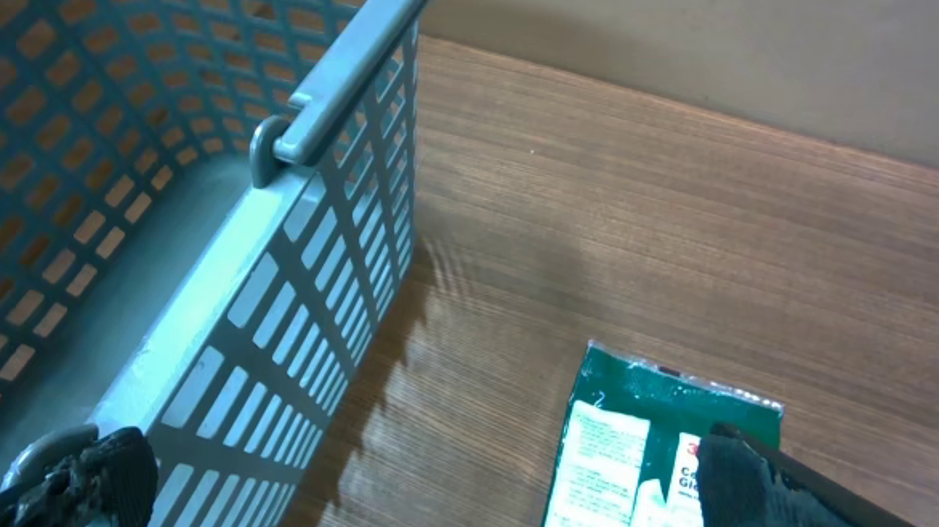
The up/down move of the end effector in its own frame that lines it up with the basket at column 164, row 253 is 4.1 inches down.
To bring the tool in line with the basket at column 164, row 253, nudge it left.
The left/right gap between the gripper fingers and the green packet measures 5.9 inches right.
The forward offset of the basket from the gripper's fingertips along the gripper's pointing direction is 12.8 inches.
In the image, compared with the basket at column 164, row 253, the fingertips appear lower.
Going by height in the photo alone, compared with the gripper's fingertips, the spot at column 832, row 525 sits lower.
